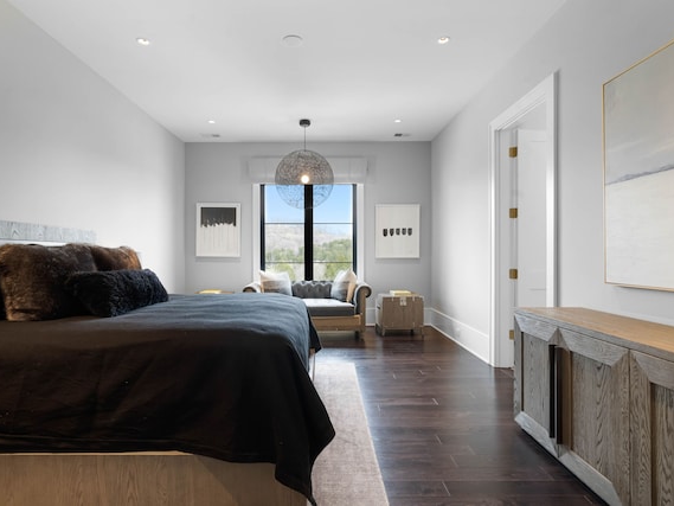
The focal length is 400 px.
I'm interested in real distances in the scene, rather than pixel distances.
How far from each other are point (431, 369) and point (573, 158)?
2.19m

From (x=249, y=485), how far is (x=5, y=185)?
8.29ft

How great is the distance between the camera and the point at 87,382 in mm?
1604

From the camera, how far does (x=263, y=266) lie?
6254mm

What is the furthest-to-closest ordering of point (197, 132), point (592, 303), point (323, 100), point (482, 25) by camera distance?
point (197, 132) > point (323, 100) > point (482, 25) > point (592, 303)

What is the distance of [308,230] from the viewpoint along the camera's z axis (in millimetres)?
6268

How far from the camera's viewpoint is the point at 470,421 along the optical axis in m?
2.66

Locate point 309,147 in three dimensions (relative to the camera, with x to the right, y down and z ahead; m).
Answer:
(-0.41, -1.59, 6.10)

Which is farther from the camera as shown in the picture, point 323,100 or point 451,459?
point 323,100

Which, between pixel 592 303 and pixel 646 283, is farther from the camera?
pixel 592 303

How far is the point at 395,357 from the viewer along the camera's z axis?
14.1ft

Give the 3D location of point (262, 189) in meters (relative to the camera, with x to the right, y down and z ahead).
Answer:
(-1.16, -0.99, 6.25)

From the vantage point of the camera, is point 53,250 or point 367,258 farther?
point 367,258

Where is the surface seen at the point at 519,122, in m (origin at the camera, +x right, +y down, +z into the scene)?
(1.62, -1.16, 3.65)

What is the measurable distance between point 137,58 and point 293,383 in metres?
3.19

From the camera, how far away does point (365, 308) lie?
555cm

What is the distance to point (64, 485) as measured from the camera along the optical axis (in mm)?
1622

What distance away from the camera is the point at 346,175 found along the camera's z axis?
6.06 meters

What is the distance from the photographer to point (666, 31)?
1934 millimetres

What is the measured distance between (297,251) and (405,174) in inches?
79.7

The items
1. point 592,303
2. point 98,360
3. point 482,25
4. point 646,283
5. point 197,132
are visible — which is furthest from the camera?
point 197,132

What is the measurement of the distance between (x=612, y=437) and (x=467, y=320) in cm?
305

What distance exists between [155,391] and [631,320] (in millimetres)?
2249
